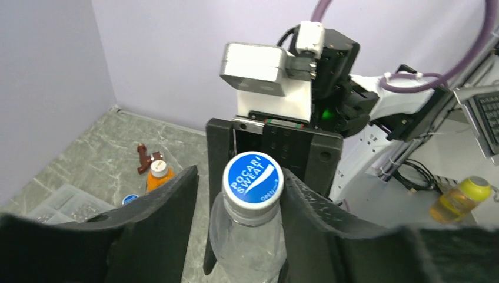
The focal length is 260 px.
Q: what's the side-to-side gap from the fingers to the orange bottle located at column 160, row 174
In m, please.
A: left 0.170 meters
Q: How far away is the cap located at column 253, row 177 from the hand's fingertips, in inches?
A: approximately 1.1 inches
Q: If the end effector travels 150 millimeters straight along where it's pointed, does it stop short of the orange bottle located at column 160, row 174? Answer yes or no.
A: yes
